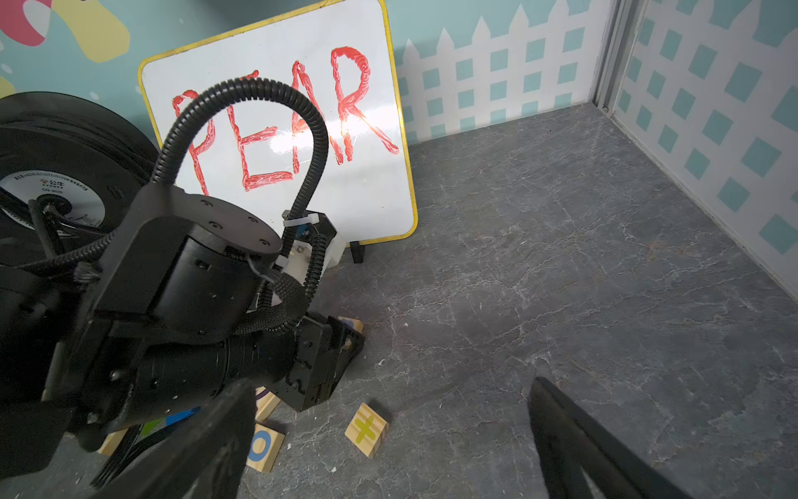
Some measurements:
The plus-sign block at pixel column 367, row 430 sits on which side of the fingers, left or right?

left

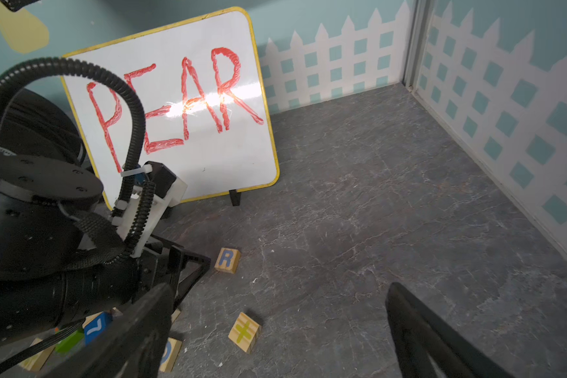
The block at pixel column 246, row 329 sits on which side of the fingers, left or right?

left

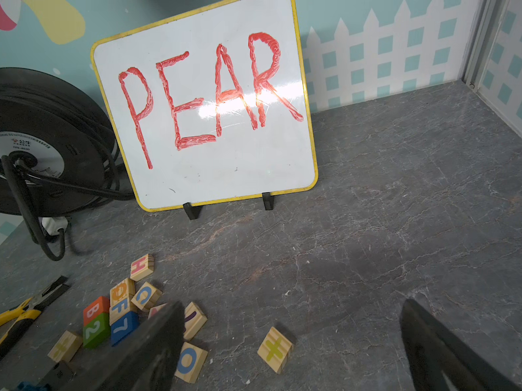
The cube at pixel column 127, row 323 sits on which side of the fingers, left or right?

left

